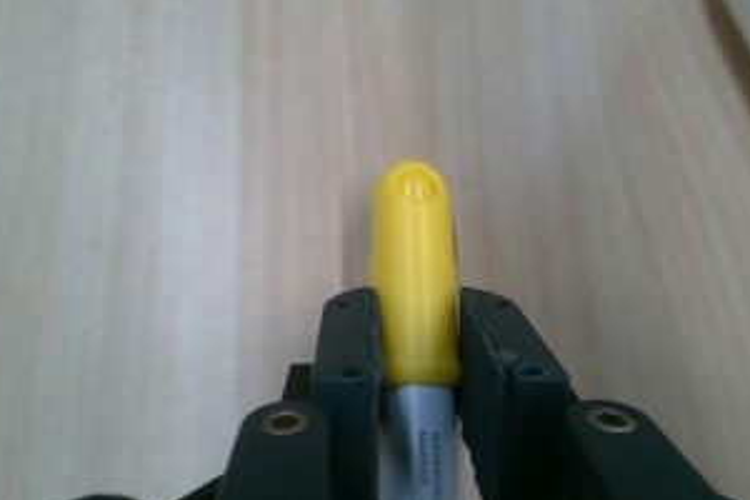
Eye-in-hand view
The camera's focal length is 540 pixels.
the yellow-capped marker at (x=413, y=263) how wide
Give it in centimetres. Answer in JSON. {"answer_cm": 1.5}
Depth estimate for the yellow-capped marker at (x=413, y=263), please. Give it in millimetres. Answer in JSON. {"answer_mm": 95}
